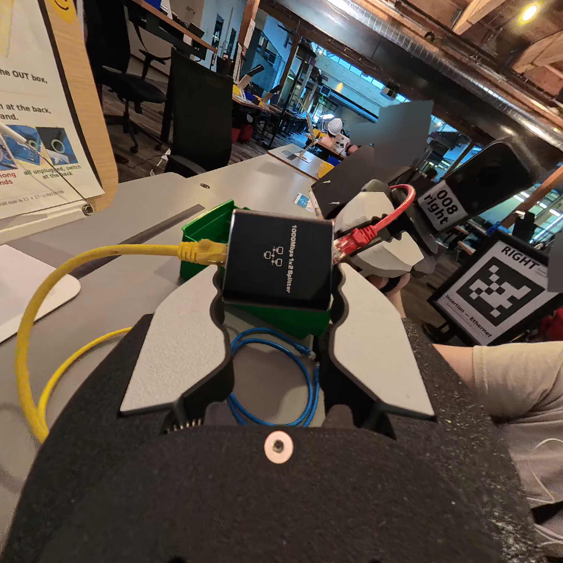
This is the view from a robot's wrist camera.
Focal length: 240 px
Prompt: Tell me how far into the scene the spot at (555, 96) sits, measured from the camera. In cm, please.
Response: Roughly 411.9 centimeters from the viewpoint.

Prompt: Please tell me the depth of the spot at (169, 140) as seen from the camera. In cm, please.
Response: The depth is 309.5 centimeters.

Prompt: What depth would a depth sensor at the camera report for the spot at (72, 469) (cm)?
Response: Close to 4.9 centimeters.

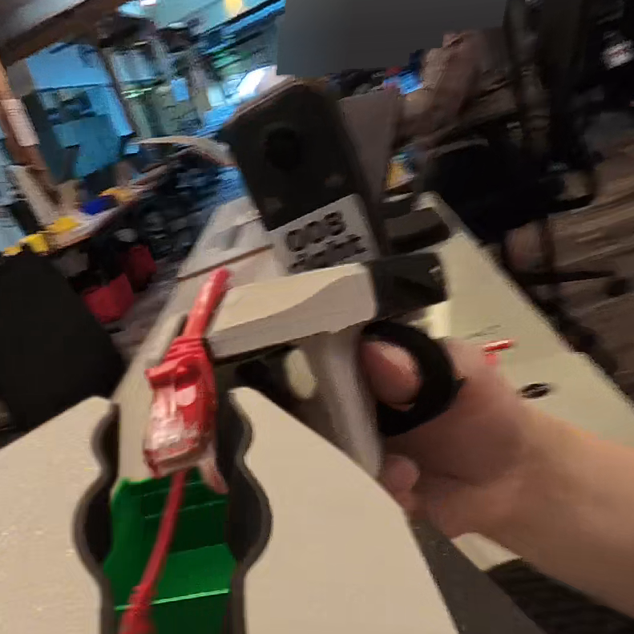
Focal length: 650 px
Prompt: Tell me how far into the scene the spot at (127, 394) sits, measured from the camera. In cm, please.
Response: Roughly 127.5 centimeters from the viewpoint.

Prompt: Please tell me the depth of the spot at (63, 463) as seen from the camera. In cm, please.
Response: The depth is 9.5 centimeters.

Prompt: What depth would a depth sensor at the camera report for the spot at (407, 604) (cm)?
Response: Close to 7.9 centimeters.

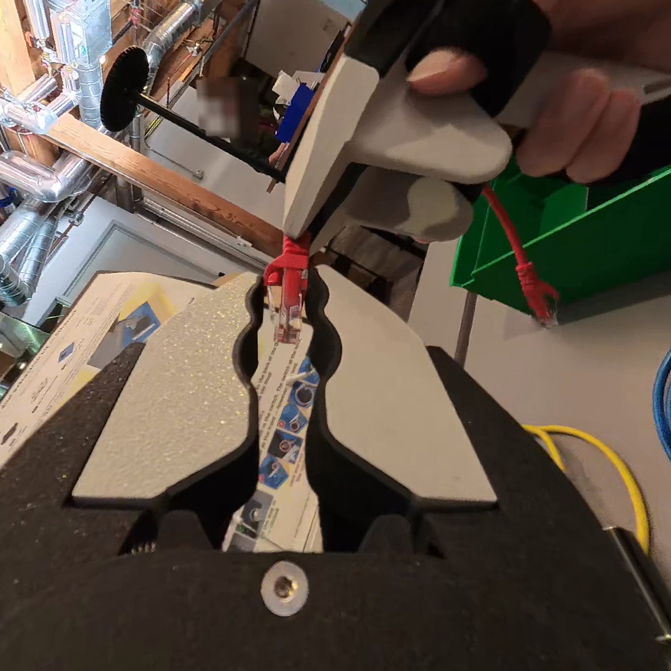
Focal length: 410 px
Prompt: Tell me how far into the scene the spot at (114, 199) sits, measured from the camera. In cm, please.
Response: Roughly 433.8 centimeters from the viewpoint.

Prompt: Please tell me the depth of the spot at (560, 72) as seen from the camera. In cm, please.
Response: The depth is 14.5 centimeters.

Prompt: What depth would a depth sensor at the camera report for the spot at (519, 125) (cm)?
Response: Close to 15.5 centimeters.

